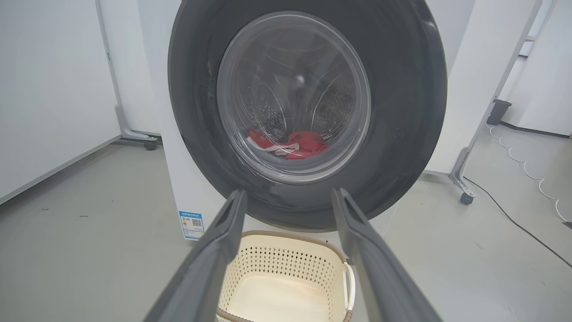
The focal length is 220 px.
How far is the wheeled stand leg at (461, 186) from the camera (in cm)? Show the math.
True size ≈ 24.3 cm
Opposite edges: (458, 158), (464, 204)
Apparent size = √((464 - 458)² + (204 - 158)²) = 46 px
Depth = focal length × true size / apparent size = 220 × 24.3 / 46 = 116.2 cm
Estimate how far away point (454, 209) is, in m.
1.022
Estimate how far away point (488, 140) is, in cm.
208.6
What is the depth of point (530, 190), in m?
1.265
